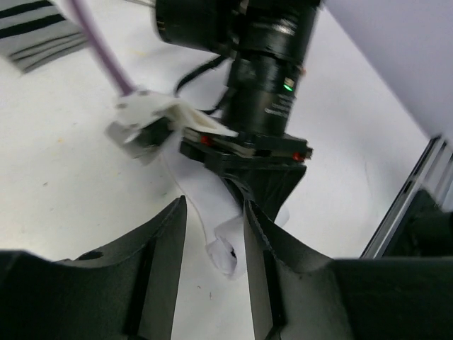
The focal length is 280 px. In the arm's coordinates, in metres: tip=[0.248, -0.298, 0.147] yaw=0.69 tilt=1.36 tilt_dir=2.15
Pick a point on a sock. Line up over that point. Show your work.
Sock: pixel (37, 35)
Where the gripper would land: (154, 246)
Error right in the image ≈ -0.143 m
Error up in the image ≈ 0.185 m
Image right, in the arm's axes = (cos(yaw), sin(yaw)) = (cos(0.69), sin(0.69)) = (0.771, 0.637)
Image up, in the arm's axes = (-sin(yaw), cos(yaw)) = (-0.637, 0.771)
Move = error right * image right + error up * image up = -0.143 * (0.771, 0.637) + 0.185 * (-0.637, 0.771) = (-0.228, 0.052) m
Target = tip + move = (0.248, -0.298) + (-0.228, 0.052) = (0.020, -0.246) m
Length of the move = sqrt((-0.228)^2 + 0.052^2) = 0.234 m
Lined up to begin with (within 0.02 m)? 0.234 >= 0.02, so no
